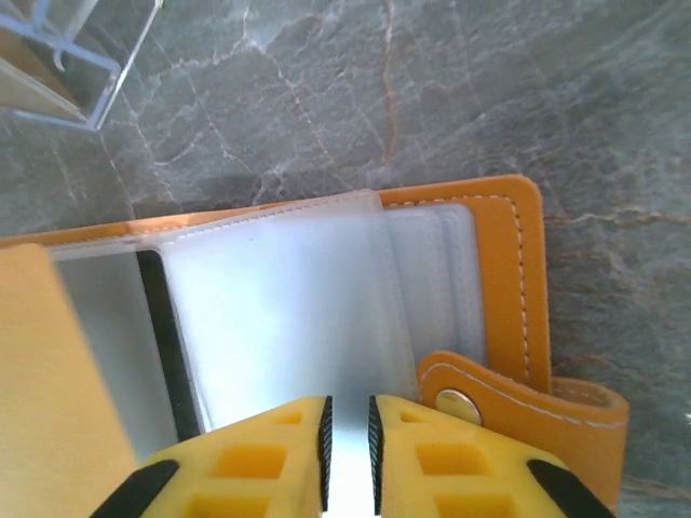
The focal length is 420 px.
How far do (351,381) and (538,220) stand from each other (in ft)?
0.163

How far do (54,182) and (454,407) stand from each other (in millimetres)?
133

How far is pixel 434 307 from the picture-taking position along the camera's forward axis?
8.1cm

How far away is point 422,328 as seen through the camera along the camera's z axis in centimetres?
8.3

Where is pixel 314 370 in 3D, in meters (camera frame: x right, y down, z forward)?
(-0.008, 0.025, 0.093)

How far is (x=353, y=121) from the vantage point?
0.089m

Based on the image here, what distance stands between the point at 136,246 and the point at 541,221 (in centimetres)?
9.5

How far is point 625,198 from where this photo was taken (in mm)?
73

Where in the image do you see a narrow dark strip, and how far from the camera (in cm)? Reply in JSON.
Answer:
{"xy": [163, 345], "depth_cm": 11.2}

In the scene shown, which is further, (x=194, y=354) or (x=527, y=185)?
(x=194, y=354)

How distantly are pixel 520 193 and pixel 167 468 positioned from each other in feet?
0.234

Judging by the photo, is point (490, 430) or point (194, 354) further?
point (194, 354)

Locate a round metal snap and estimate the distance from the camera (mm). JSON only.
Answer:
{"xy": [463, 405], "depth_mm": 77}

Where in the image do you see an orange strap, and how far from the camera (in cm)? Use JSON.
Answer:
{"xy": [540, 416], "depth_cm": 6.9}

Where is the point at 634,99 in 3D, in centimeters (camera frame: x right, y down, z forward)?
(4.7, -2.6, 6.9)

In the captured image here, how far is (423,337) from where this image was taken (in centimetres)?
8.4

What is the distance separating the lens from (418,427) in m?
0.073

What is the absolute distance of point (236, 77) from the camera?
0.097m

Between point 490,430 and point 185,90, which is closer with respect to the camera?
point 490,430

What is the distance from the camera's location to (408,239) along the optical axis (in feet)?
0.265
